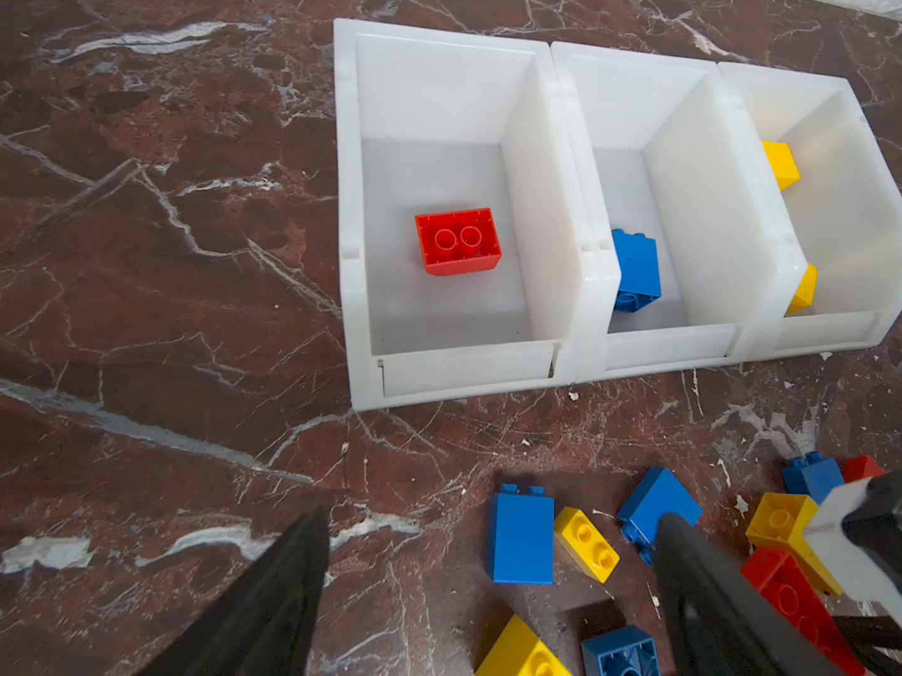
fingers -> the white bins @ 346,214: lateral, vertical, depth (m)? left by 0.062 m, up by 0.034 m, forward by 0.118 m
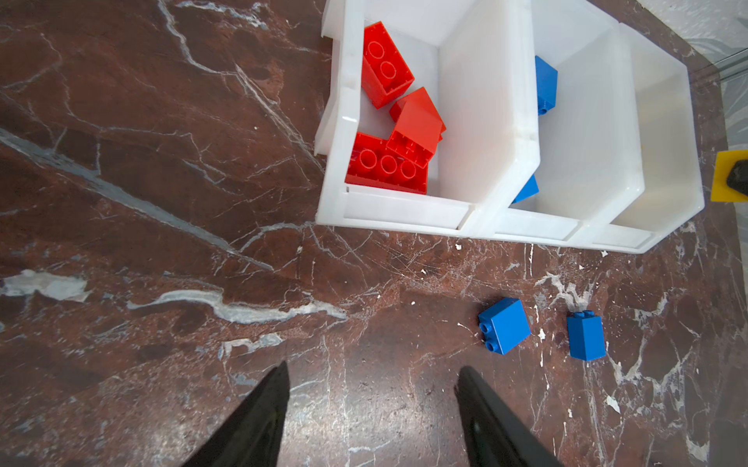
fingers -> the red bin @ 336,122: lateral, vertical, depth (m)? left by 0.017 m, up by 0.076 m, forward by 0.069 m
